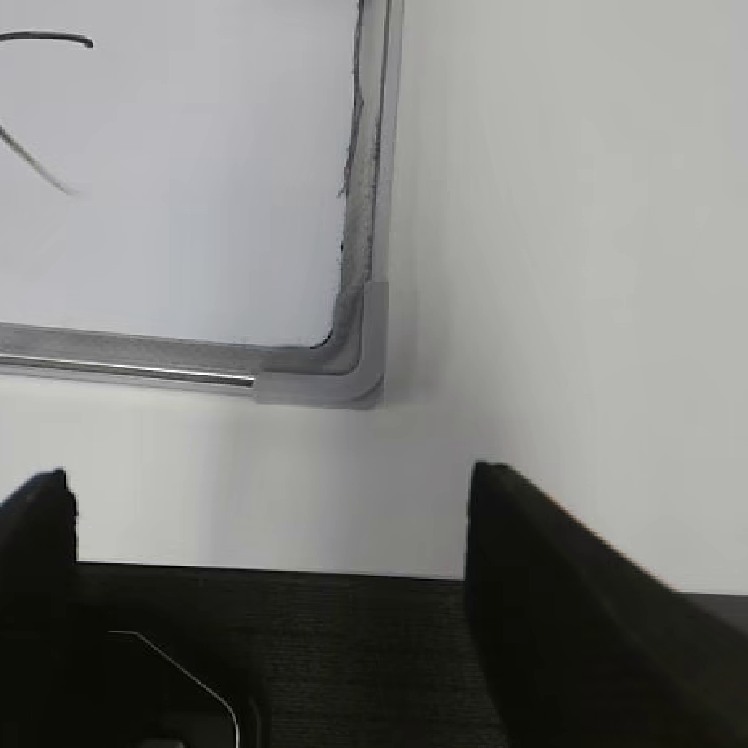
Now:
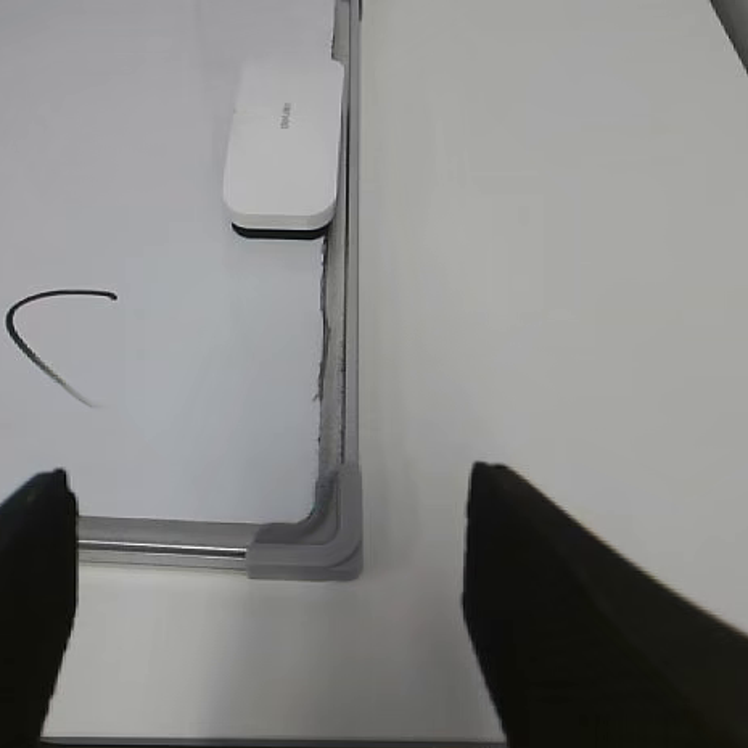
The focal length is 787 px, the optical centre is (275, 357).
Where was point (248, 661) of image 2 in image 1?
[254, 495]
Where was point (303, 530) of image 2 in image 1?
[318, 357]
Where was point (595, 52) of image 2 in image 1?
out of view
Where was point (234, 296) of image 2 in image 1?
[241, 50]
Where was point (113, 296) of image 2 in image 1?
[89, 43]
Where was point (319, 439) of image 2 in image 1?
[342, 247]
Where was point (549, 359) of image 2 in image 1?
[627, 147]
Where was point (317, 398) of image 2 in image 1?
[343, 193]
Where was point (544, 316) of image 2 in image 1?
[629, 87]
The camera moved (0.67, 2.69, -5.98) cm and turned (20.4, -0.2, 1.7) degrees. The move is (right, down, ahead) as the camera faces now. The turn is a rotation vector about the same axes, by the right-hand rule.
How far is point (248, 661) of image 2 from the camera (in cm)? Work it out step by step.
In image 1: (254, 495)
Lens distortion: small
With the camera's turn undone = (254, 495) rotated by (-20.4, 0.2, -1.7) degrees = (263, 818)
Disparity in y = 818 − 661 = 157 px
Pixels from centre = 818 − 357 = 461 px
Depth = (focal length × move down − pixels from centre × move ahead) ÷ disparity = (787 × 2.69 − 461 × (-5.98)) ÷ 157 = (2117.03 − (-2756.78)) ÷ 157 = 4873.81 ÷ 157 = 31.0 cm
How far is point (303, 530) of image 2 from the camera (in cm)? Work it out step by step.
In image 1: (318, 357)
Lens distortion: small
With the camera's turn undone = (318, 357) rotated by (-20.4, 0.2, -1.7) degrees = (328, 648)
Disparity in y = 648 − 530 = 118 px
Pixels from centre = 648 − 357 = 291 px
Depth = (focal length × move down − pixels from centre × move ahead) ÷ disparity = (787 × 2.69 − 291 × (-5.98)) ÷ 118 = (2117.03 − (-1740.18)) ÷ 118 = 3857.21 ÷ 118 = 32.7 cm
